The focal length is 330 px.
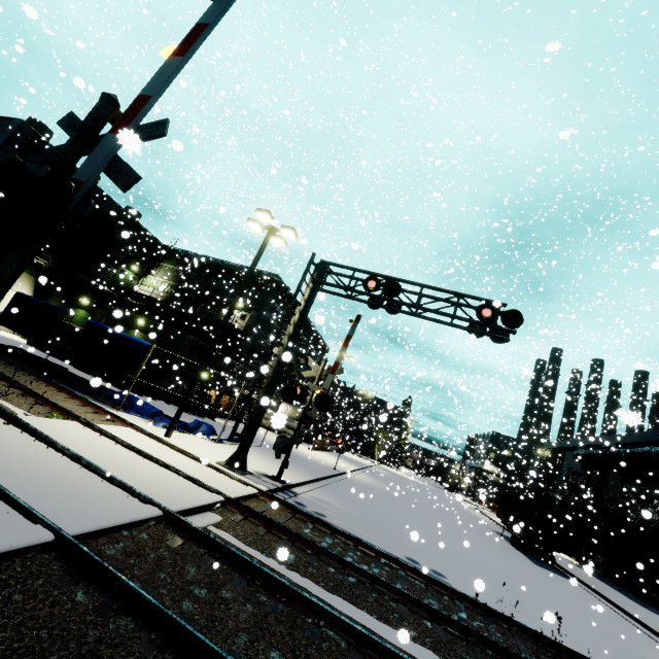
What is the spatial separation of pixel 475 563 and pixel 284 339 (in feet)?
40.4

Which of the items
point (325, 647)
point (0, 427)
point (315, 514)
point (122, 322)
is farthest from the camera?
point (122, 322)

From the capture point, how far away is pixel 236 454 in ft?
39.0

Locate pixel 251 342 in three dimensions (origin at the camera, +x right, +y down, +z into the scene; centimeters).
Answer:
(-798, 132, 3381)

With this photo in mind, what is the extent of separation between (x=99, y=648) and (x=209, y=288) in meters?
35.5

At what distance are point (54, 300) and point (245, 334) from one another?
16613mm

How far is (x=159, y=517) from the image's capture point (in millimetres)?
6047

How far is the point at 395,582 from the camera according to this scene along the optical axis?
8.02 meters

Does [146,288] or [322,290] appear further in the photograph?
[146,288]

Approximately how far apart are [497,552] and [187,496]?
19380 millimetres

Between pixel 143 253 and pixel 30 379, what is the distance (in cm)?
2859

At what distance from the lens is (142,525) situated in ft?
18.7

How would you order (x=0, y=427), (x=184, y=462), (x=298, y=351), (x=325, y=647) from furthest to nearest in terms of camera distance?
(x=298, y=351)
(x=184, y=462)
(x=0, y=427)
(x=325, y=647)

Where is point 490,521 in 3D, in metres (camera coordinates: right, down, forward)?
(18.51, 22.06, 37.84)

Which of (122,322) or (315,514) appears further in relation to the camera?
(122,322)

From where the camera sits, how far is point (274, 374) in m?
12.7

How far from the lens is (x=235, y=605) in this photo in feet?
15.2

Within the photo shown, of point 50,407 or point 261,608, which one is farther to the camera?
point 50,407

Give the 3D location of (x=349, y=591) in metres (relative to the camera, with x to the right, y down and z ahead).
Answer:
(0.40, 5.25, 6.61)

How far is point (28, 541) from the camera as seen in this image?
13.0 feet

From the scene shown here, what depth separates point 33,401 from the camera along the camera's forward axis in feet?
33.2

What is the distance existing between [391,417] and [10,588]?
7068 cm

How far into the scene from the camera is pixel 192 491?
7941mm
